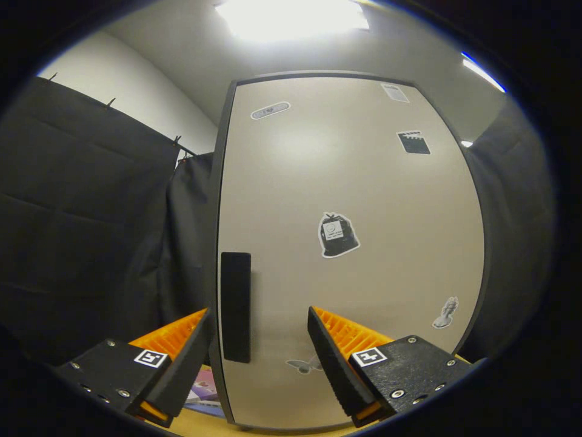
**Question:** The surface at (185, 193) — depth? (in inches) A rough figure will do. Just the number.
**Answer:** 41

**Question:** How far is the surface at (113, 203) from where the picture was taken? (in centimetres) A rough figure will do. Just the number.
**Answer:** 83

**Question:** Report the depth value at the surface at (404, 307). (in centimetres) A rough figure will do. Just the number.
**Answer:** 17

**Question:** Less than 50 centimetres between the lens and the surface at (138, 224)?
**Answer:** nope

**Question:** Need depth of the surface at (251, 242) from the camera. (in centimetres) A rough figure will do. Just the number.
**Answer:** 21

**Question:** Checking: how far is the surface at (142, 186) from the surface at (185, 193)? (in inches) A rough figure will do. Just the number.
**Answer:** 15

